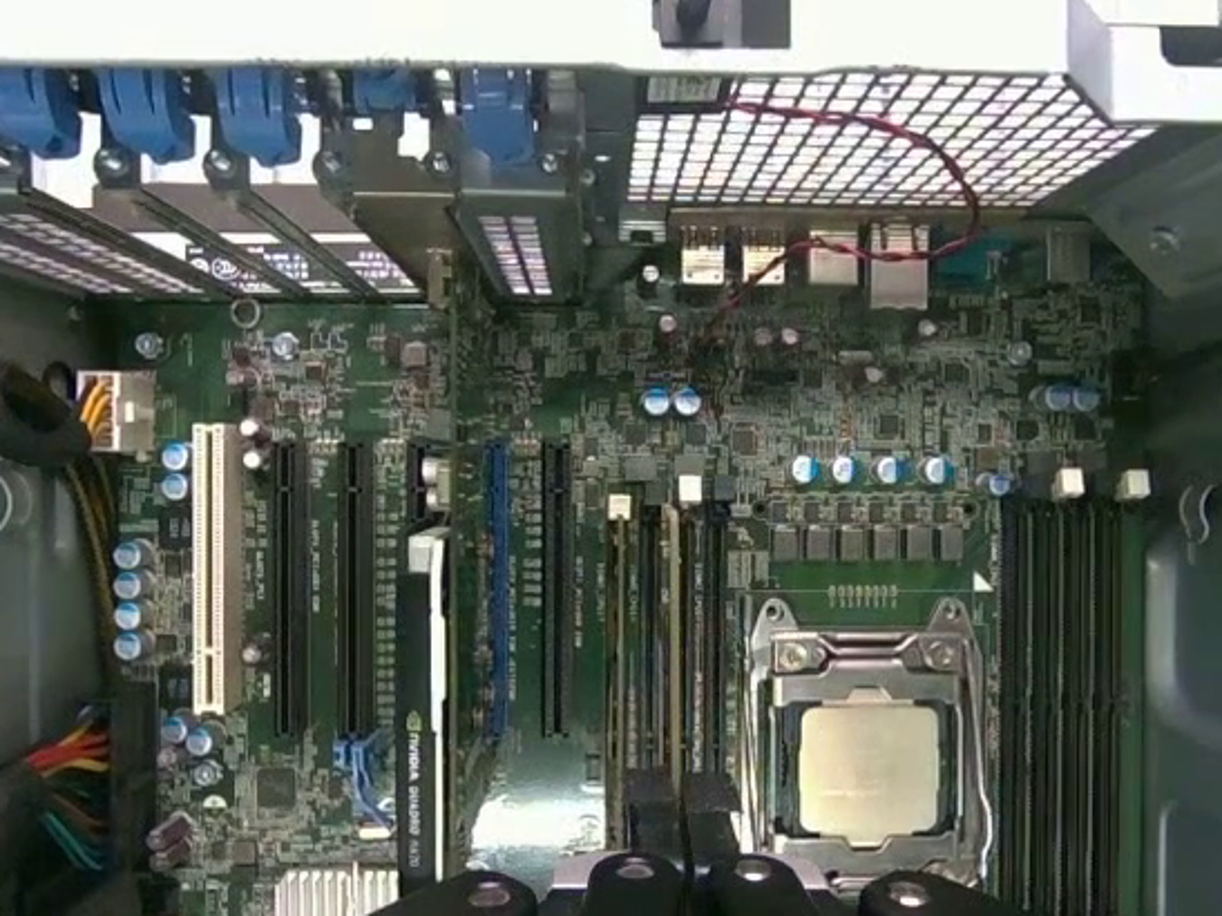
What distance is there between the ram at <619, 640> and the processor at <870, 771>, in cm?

It comes to 9 cm.

